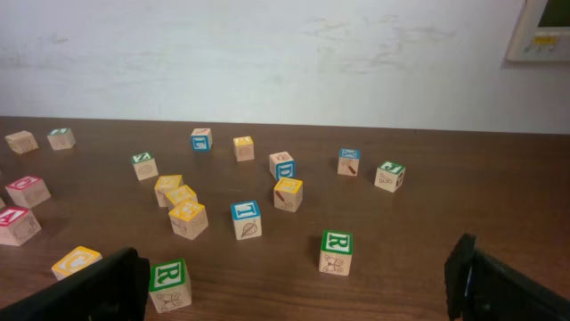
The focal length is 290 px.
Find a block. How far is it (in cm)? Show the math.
Location: (335, 261)
Edges: (334, 273), (339, 231)
Apparent span = √((339 - 334)² + (273 - 231)²) = 42 px
Real span ≈ 4.2 cm
Distance from the camera = focal length · real span / apparent span = 290 · 4.2 / 42 = 29.0 cm
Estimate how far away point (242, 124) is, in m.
0.635
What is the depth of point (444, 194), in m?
0.406
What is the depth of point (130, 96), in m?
0.634
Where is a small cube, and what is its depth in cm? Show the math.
Location: (28, 192)
Edges: (21, 178), (35, 205)
Apparent span = √((35 - 21)² + (205 - 178)²) = 30 px
Real span ≈ 4.1 cm
Distance from the camera = focal length · real span / apparent span = 290 · 4.1 / 30 = 39.6 cm
